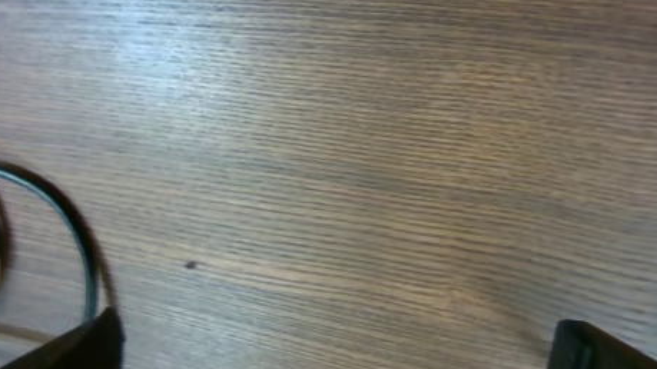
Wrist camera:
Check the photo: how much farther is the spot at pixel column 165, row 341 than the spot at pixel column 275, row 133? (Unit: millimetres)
Approximately 39 mm
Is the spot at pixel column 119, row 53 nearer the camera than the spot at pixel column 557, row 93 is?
No
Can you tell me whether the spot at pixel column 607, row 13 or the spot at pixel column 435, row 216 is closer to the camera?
The spot at pixel column 607, row 13
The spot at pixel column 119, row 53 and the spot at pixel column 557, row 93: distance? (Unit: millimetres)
Approximately 174 mm
